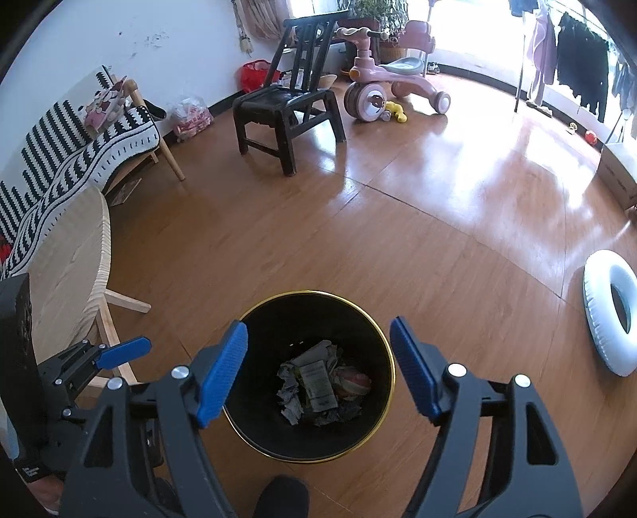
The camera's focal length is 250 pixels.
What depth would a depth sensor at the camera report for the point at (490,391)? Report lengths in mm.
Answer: About 62 millimeters from the camera.
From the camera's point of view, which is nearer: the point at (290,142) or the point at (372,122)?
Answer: The point at (290,142), it seems.
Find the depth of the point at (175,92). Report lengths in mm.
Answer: The point at (175,92) sits about 1267 millimeters away.
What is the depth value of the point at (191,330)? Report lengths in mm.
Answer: The camera is 628 millimeters from the point at (191,330).
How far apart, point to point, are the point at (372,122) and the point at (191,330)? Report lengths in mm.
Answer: approx 1250 millimeters
